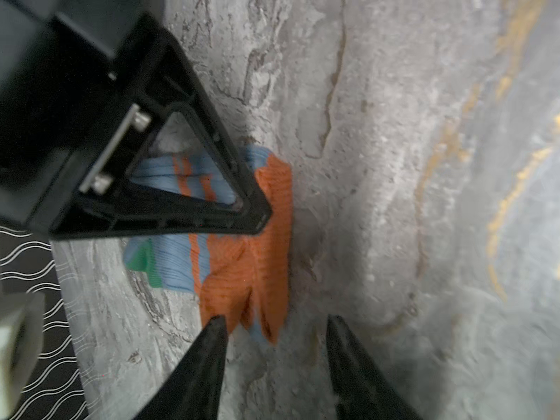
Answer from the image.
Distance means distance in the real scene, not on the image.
How far is the point at (479, 171) located from the point at (531, 294)? Round it. Reply in plain English. The distance is about 0.04 m.
Compute the norm of the vector from the point at (532, 305) to the point at (111, 384). Round it. Reply in plain English. ~0.52 m
Camera distance of the point at (479, 171)? Round it. Reply in plain English. Roughly 0.08 m.
